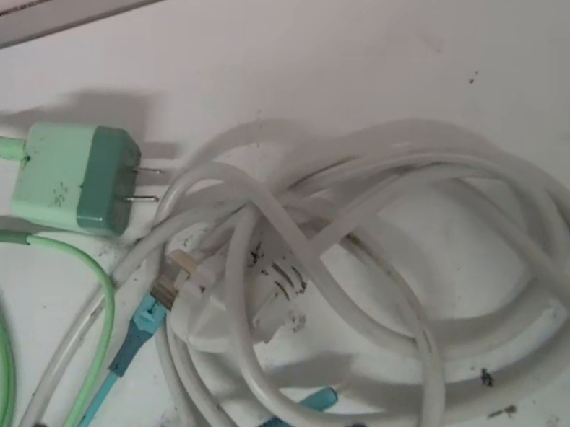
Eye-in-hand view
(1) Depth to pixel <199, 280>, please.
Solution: 6.8 in.
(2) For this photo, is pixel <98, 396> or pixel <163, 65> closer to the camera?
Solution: Pixel <98, 396>.
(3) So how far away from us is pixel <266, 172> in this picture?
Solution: 8.3 in.
